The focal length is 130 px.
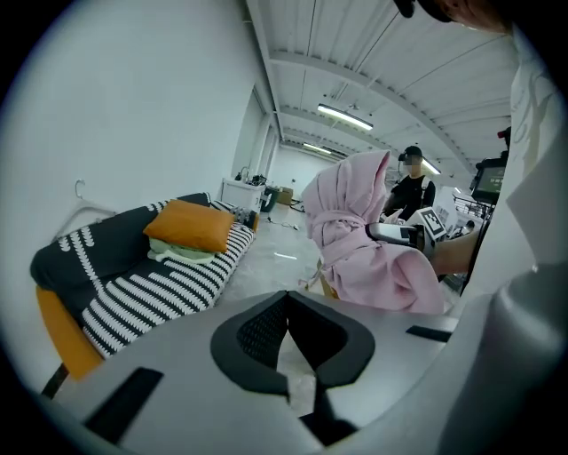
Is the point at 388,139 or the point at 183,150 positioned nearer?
the point at 183,150

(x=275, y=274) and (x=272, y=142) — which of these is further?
(x=272, y=142)

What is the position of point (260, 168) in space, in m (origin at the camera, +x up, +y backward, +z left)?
(1.769, -3.915, 0.727)

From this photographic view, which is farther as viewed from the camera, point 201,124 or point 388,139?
point 388,139

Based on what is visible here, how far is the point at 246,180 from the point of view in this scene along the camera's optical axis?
185.8 cm

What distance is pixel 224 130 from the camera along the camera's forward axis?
1.333 m

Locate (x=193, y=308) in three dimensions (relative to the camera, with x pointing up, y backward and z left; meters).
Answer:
(-0.387, -0.496, 0.419)

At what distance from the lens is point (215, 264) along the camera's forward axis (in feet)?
2.675

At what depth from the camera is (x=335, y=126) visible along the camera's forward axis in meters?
2.824

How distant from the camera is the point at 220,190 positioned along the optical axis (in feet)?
5.751

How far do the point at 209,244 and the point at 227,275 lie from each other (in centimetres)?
24.1

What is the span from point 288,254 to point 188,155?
164.5cm

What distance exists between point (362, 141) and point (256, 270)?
14.545ft

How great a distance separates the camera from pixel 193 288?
59.0 cm

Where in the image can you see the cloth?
(355, 232)

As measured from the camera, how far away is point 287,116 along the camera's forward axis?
124.63 inches

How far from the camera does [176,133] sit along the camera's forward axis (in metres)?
0.724

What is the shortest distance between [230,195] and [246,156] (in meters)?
1.470
